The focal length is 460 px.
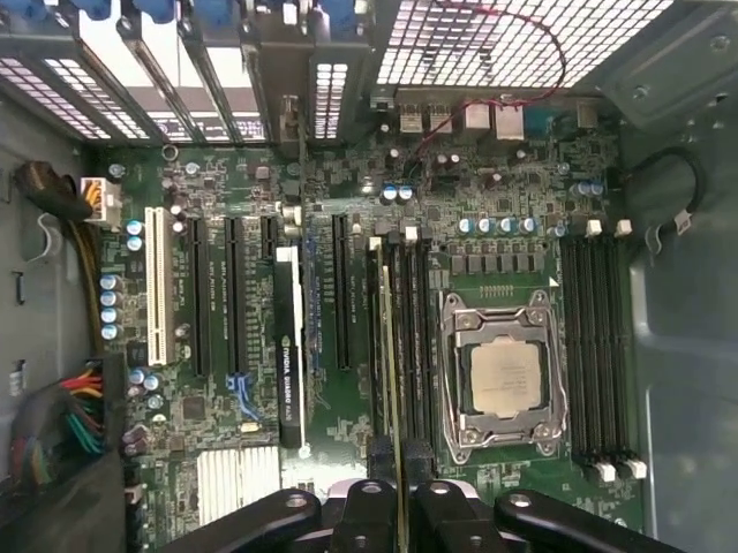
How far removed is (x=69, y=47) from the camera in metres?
0.16

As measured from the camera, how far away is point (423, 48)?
20.8 cm

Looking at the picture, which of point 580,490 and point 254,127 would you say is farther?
point 580,490

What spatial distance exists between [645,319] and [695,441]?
0.07 m

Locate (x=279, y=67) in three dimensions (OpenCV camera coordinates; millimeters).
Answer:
(-34, -85, 178)

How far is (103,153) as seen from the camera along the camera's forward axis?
25.6 cm

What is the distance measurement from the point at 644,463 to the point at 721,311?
112 millimetres

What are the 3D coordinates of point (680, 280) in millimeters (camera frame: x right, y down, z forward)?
(180, -2, 259)

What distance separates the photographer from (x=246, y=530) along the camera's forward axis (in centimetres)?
8.9

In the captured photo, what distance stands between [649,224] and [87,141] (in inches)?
12.98

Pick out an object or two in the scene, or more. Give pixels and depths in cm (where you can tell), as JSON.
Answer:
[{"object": "ram", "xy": [389, 369]}, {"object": "socket", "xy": [452, 369], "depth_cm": 27.6}]

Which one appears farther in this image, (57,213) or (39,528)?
(57,213)

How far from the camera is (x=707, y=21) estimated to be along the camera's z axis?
0.18 meters

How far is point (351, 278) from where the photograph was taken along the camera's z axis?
0.27 metres

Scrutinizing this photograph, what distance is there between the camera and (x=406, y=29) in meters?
0.19

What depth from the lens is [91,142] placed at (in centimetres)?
24.8

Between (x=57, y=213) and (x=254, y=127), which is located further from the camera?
(x=254, y=127)

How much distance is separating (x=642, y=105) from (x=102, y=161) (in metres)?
0.29
